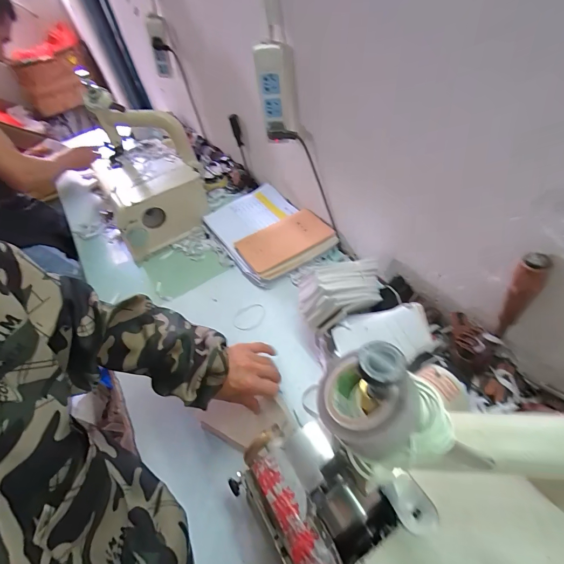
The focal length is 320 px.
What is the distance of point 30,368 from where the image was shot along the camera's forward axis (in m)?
0.287

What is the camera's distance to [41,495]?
10.50 inches

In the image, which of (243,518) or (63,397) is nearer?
(63,397)

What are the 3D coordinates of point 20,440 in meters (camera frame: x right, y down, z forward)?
(-0.208, 0.126, 0.257)

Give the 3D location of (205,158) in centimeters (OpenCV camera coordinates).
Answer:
(-26.3, -42.7, 111.3)

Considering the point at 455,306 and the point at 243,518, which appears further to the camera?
the point at 455,306

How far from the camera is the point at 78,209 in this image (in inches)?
44.15

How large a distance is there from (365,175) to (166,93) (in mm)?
1138

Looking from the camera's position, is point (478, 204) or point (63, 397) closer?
point (63, 397)

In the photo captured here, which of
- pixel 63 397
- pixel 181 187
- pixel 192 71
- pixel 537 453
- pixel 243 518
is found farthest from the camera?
pixel 192 71

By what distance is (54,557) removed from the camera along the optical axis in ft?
0.767

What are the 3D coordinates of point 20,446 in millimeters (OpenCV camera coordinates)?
(-208, 131, 257)

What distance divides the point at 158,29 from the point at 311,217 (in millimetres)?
757

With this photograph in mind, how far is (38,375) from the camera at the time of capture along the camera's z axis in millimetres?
295

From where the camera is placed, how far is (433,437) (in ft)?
0.617

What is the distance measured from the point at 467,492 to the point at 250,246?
1.862 ft

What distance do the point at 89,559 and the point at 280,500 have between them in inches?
6.58

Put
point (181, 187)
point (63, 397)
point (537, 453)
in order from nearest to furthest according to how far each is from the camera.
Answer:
point (537, 453) < point (63, 397) < point (181, 187)

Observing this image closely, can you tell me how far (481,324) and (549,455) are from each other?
1.036ft

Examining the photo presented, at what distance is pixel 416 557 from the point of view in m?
0.277

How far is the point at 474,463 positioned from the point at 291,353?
1.295ft

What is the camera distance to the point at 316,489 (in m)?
0.318

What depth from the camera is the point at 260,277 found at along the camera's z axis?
695 millimetres
